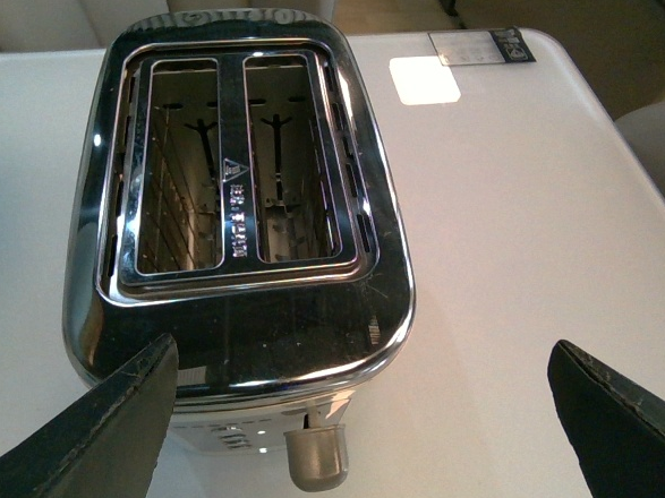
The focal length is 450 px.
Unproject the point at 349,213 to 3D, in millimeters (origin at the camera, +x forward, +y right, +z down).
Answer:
(217, 8, -17)

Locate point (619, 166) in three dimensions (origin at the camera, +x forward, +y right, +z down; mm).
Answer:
(531, 336, -97)

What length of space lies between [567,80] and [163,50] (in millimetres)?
546

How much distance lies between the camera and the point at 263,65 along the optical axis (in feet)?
0.903

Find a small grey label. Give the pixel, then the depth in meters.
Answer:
(480,45), 0.625 meters

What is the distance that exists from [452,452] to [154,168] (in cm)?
29.4

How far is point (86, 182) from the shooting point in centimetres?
21.3

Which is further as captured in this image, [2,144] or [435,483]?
[2,144]

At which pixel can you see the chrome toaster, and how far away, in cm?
[235, 200], 21.1 cm

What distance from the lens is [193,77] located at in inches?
10.72

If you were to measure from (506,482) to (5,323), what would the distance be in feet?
1.384

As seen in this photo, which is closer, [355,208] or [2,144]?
[355,208]

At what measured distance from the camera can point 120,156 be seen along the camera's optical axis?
22.3cm

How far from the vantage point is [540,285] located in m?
0.435

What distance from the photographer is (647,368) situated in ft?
1.305

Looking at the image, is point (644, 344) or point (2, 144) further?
point (2, 144)

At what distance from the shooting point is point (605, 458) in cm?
8.3

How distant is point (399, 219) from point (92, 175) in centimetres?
14.9

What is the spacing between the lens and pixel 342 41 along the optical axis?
0.933 feet
